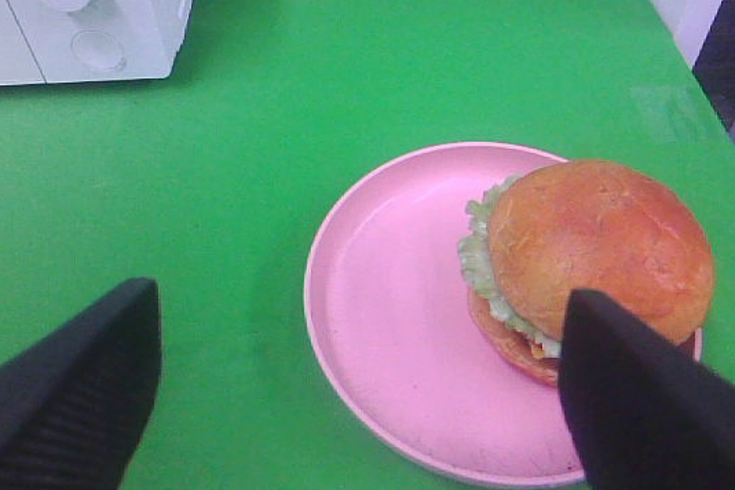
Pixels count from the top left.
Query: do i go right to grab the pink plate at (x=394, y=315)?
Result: yes
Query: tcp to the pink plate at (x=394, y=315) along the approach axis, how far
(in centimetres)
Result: 23.3
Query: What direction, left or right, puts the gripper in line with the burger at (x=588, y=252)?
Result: right
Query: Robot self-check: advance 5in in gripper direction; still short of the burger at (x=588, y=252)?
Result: yes
